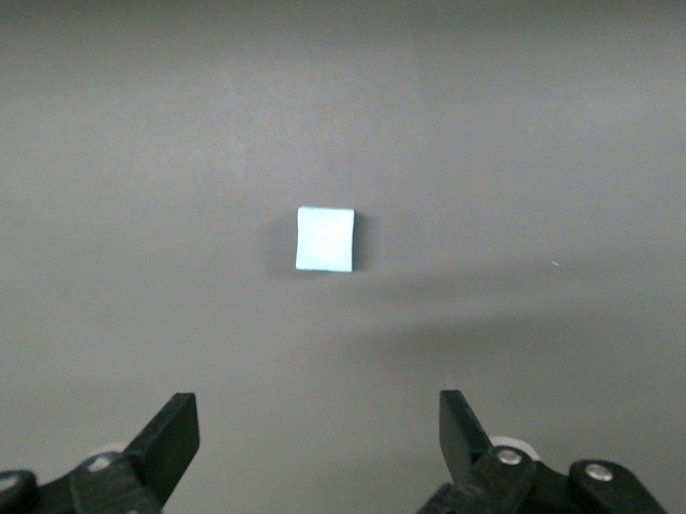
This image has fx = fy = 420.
How far is the spot at pixel x=536, y=292 from me, looking through this camera? Tell me briefly. -> 19.1 inches, roughly.
Say the depth of the spot at pixel x=406, y=384. Tell me briefly. -> Depth: 19.8 inches.
How far off is the spot at pixel x=313, y=88 from whoever took this picture? Tell me briefly. -> It's about 17.8 inches away.
Work out how far the spot at pixel x=178, y=224 is from the camera's viewpoint. Tell me briefly. -> Looks like 18.7 inches.
So how far away from us is the spot at pixel x=136, y=171 in this picture? Tell me briefly. -> About 18.4 inches.
How far does the camera sit from the spot at pixel x=416, y=324? Tell me briefly. -> Roughly 19.4 inches.
Quick one: depth of the spot at pixel x=295, y=36? Tell me briefly. -> The depth is 17.5 inches.
